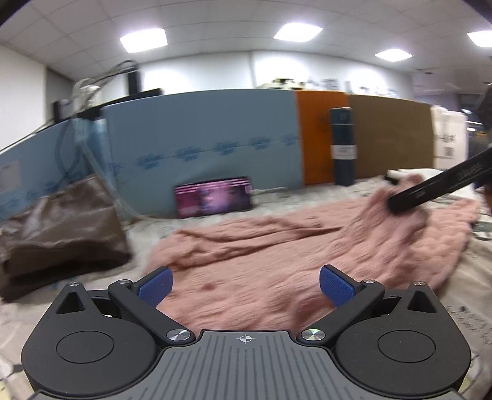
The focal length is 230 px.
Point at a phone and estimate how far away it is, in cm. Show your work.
Position in the image: (219, 196)
Edges: (175, 202), (252, 192)
Size in the image = sqrt((252 - 175)^2 + (202 - 192)^2) = 78 px
Real size ≈ 16.4 cm
Distance from the camera = focal length * real size / size in the image = 230 * 16.4 / 78 = 48.4 cm
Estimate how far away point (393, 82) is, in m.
4.072
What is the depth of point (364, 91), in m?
4.040
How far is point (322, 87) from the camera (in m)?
3.846
